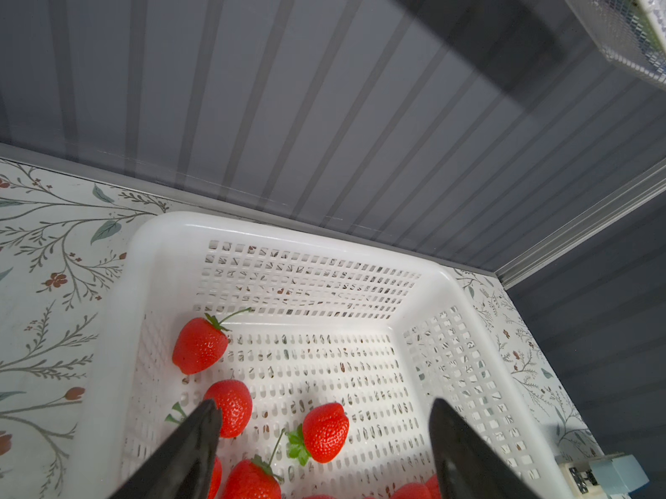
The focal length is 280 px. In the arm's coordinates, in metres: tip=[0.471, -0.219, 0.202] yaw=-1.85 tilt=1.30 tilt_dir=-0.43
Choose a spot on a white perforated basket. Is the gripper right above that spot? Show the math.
White perforated basket: at (163, 262)
Going straight down, the gripper lands at: (206, 492)
Offset right in the image ≈ -0.078 m
Offset up in the image ≈ 0.106 m
Image right, in the arm's axes = (cos(yaw), sin(yaw)) = (cos(-1.85), sin(-1.85)) = (-0.276, -0.961)
Image up, in the arm's axes = (-sin(yaw), cos(yaw)) = (0.961, -0.276)
Move = offset right × image right + offset up × image up = -0.078 × (-0.276, -0.961) + 0.106 × (0.961, -0.276) = (0.123, 0.046) m
Goal = tip + move = (0.471, -0.219) + (0.123, 0.046) = (0.594, -0.173) m
Length of the move = √(0.123² + 0.046²) = 0.131 m
Lined up (within 0.02 m)? 0.131 ≥ 0.02, so no
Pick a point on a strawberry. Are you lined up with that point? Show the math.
Strawberry: at (325, 432)
Going straight down, the gripper lands at: (206, 492)
Offset right in the image ≈ 0.080 m
Offset up in the image ≈ 0.039 m
Image right, in the arm's axes = (cos(yaw), sin(yaw)) = (cos(-1.85), sin(-1.85)) = (-0.276, -0.961)
Image up, in the arm's axes = (-sin(yaw), cos(yaw)) = (0.961, -0.276)
Move = offset right × image right + offset up × image up = 0.080 × (-0.276, -0.961) + 0.039 × (0.961, -0.276) = (0.015, -0.088) m
Goal = tip + move = (0.471, -0.219) + (0.015, -0.088) = (0.486, -0.307) m
Length of the move = √(0.015² + (-0.088)²) = 0.089 m
Lined up (within 0.02 m)? 0.089 ≥ 0.02, so no
